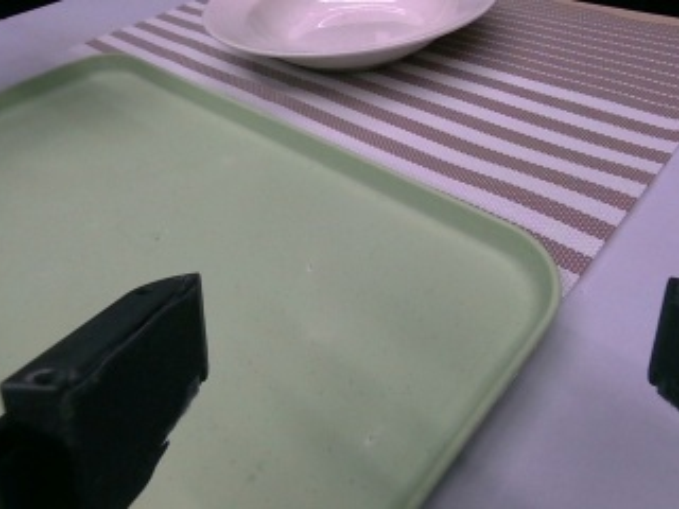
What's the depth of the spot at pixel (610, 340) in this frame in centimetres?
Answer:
approx. 15.3 centimeters
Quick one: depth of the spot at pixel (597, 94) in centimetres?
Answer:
approx. 26.0 centimeters
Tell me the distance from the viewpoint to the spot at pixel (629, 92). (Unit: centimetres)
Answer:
approx. 25.8 centimeters
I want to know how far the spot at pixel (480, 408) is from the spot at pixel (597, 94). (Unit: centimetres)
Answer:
approx. 22.0 centimeters
